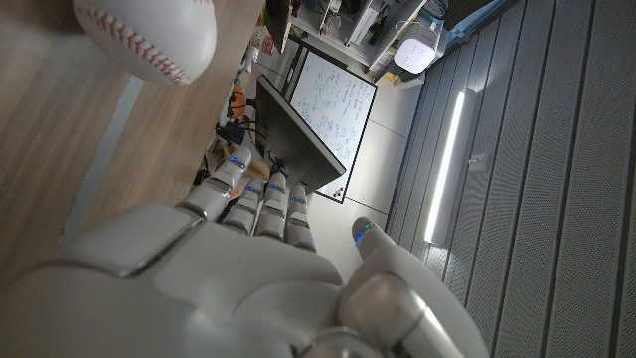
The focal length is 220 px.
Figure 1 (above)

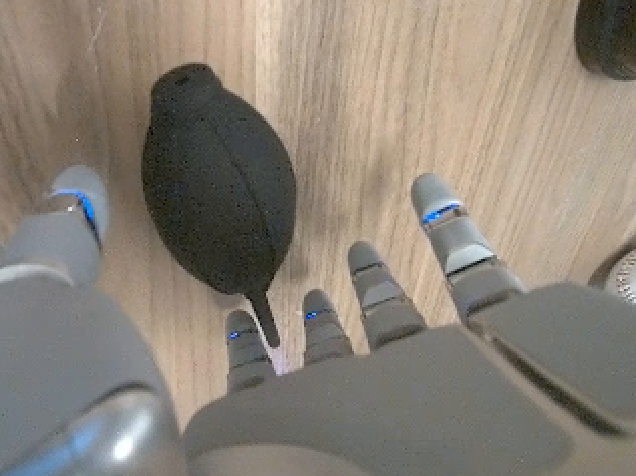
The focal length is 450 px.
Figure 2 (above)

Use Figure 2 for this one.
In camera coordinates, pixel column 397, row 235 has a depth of 0.9 feet.
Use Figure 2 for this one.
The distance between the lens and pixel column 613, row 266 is 1.3 feet.
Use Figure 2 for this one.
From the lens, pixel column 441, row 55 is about 0.7 feet away.
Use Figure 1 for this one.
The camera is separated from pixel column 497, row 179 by 4.9 feet.
